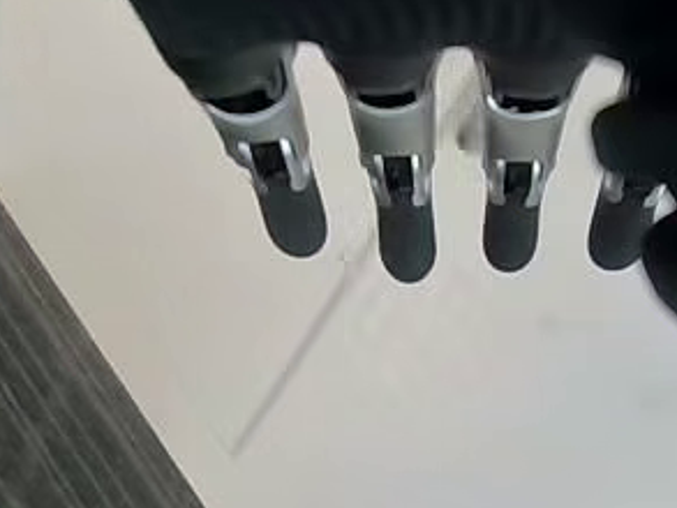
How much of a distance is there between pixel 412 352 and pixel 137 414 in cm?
37.5

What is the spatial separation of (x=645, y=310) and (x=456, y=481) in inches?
7.00

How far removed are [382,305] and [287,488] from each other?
0.209 meters

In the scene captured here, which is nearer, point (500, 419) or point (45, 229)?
point (500, 419)

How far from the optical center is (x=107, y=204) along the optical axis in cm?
67.9

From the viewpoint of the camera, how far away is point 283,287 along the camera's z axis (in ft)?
1.697

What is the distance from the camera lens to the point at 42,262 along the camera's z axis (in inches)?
31.30

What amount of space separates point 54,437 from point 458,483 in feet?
1.309

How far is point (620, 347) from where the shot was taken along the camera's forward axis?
320 mm

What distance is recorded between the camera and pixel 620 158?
0.065 meters

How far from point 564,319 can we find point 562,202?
5.7cm

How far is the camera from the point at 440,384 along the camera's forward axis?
16.48 inches

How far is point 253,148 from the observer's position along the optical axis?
0.153m

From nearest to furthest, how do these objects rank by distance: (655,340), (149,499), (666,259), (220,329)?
(666,259), (655,340), (220,329), (149,499)

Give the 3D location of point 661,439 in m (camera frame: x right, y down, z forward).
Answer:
(0.151, 0.085, 0.309)

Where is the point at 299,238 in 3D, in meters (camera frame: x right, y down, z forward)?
(-0.009, -0.003, 0.182)

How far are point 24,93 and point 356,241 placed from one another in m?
0.416

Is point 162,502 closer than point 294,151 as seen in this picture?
No

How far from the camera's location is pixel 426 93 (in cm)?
14.0

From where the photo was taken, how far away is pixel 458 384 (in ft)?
1.335

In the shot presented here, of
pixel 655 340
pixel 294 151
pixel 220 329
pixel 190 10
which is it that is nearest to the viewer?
pixel 190 10

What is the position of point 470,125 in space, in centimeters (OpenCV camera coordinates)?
(6.2, -6.0, 35.2)

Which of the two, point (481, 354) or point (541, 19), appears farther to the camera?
point (481, 354)
